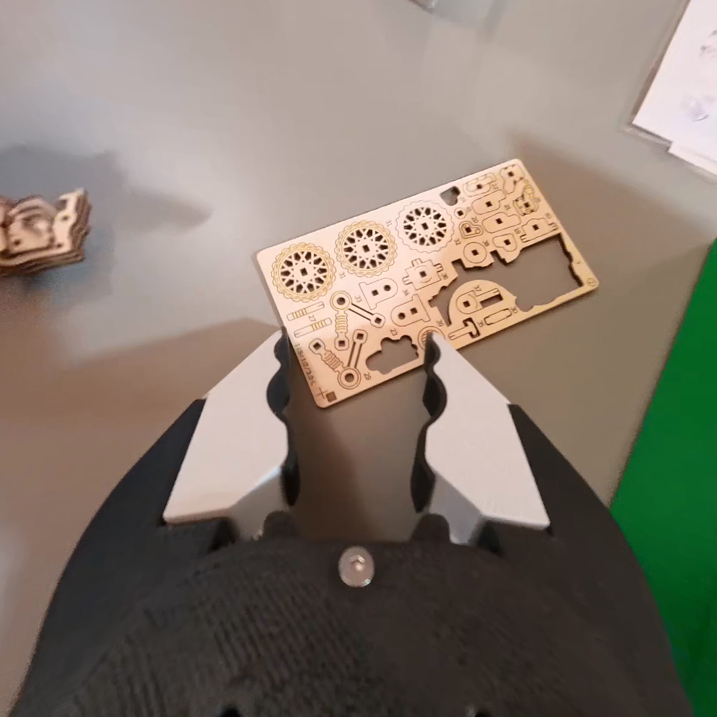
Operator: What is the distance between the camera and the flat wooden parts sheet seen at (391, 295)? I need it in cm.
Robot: 16.1cm
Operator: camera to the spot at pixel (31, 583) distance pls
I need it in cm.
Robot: 12.7cm
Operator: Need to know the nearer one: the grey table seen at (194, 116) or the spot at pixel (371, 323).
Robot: the spot at pixel (371, 323)
